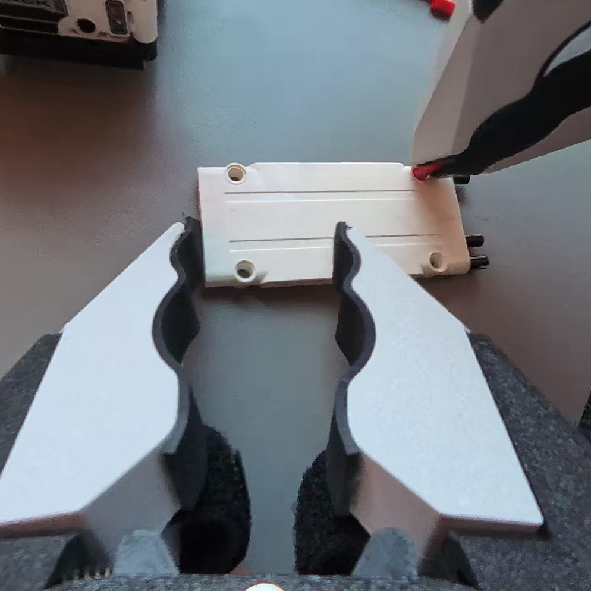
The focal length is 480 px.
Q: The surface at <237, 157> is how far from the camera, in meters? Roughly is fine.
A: The surface at <237, 157> appears at a camera distance of 0.16 m.
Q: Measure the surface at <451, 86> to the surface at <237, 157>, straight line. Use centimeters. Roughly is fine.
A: Taking depth into account, the surface at <451, 86> and the surface at <237, 157> are 7 cm apart.
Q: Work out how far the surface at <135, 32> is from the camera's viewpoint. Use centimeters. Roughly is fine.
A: Seen from the camera, the surface at <135, 32> lies at a depth of 14 cm.
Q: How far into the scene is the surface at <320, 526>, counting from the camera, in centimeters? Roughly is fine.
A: Measured from the camera, the surface at <320, 526> is 14 cm away.
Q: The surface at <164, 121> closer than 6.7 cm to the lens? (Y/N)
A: N
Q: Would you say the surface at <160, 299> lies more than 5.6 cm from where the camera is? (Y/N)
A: Y
